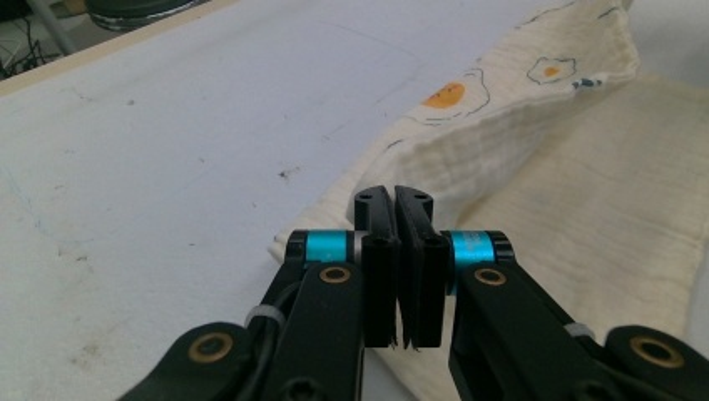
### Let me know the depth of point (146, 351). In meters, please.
0.153 m

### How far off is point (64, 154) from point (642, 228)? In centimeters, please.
35.2 cm

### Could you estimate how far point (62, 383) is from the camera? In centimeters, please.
14.5 cm

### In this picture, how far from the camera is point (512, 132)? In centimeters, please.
18.3 cm

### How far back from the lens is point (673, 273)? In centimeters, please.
16.7 cm

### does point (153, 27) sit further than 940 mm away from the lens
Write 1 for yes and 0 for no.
0

